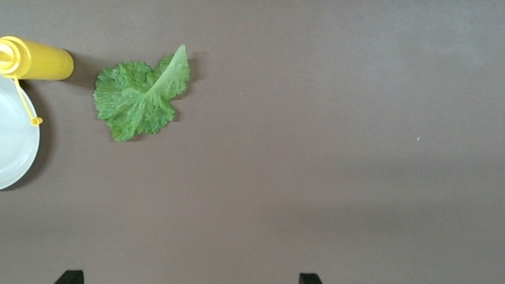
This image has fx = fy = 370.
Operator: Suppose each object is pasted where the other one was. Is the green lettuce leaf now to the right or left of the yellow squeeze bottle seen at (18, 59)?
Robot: left
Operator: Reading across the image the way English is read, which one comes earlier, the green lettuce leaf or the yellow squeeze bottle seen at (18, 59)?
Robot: the yellow squeeze bottle
